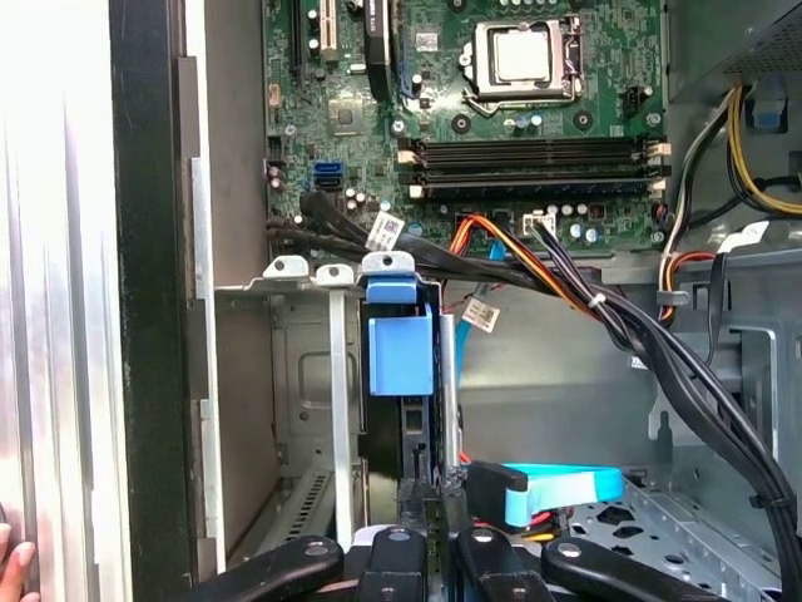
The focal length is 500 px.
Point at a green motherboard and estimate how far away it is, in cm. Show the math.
Pixel: (327, 119)
Edges: (267, 127), (662, 127)
Apparent size = 662 − 267 = 395 px
Real size ≈ 24.4 cm
Distance from the camera = focal length × real size ÷ apparent size = 500 × 24.4 ÷ 395 = 30.9 cm
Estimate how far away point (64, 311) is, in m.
0.324
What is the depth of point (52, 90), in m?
0.321
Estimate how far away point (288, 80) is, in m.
0.305
